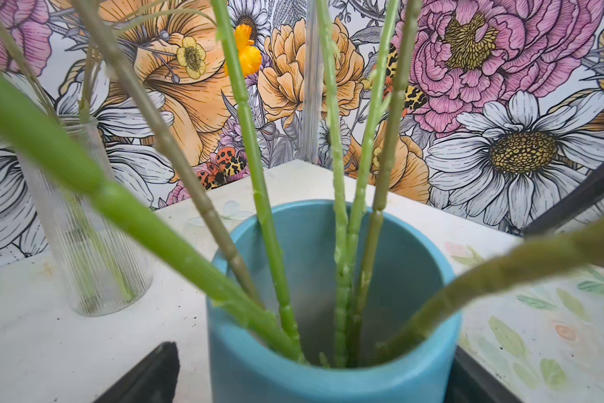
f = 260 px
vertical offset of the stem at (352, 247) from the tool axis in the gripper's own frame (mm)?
30 mm up
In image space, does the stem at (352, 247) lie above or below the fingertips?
above
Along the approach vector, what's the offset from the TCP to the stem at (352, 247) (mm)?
approximately 22 mm
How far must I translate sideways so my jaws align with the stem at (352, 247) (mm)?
17 mm right
